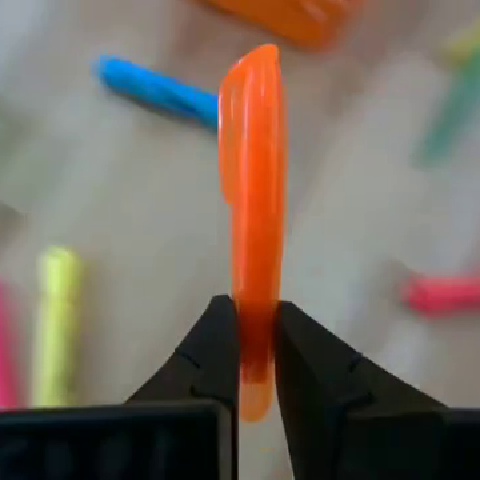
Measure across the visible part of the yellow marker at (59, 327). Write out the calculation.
Real size ≈ 2.1 cm
Endpoints: (37, 326), (77, 328)
Size in pixels = √((77 − 37)² + (328 − 326)²) = 40 px
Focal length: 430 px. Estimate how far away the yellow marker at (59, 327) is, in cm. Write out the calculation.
Depth = focal length × real size ÷ size in pixels = 430 × 2.1 ÷ 40 = 22.6 cm
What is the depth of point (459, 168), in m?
0.244
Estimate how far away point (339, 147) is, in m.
0.254
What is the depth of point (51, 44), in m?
0.293
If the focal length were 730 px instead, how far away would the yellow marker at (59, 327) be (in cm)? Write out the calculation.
Depth = focal length × real size ÷ size in pixels = 730 × 2.1 ÷ 40 = 38.3 cm
